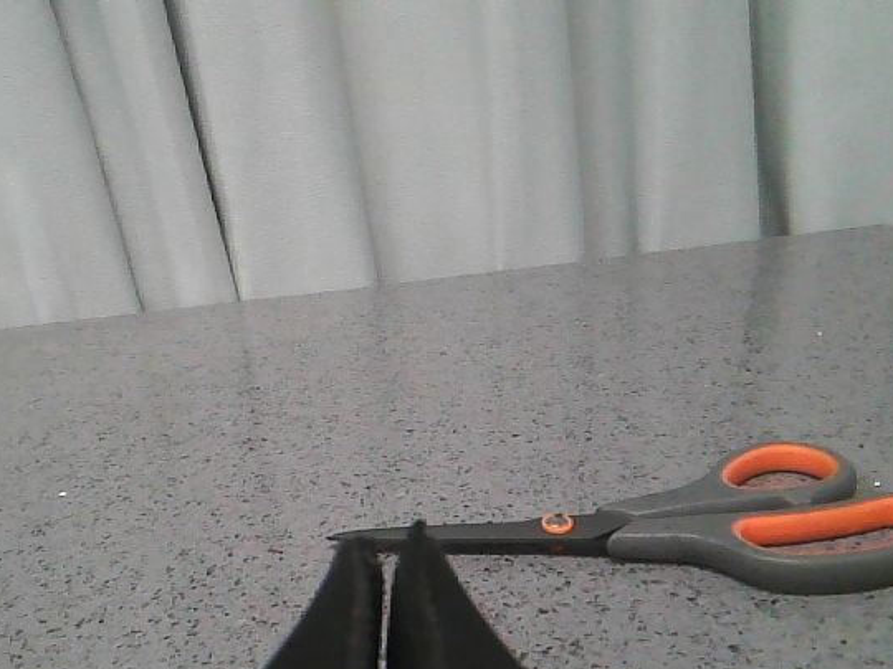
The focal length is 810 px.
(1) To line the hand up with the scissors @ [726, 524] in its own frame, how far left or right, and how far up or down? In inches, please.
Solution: Right: 4.4 in, down: 2.8 in
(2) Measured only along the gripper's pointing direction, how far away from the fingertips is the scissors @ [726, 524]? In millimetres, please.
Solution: 134 mm
